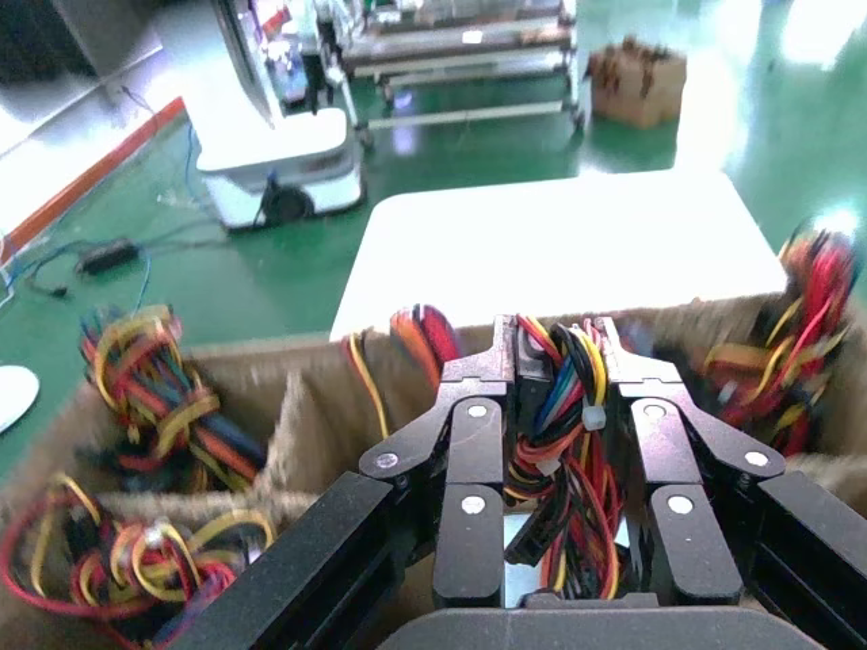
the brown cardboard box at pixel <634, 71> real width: 42 cm
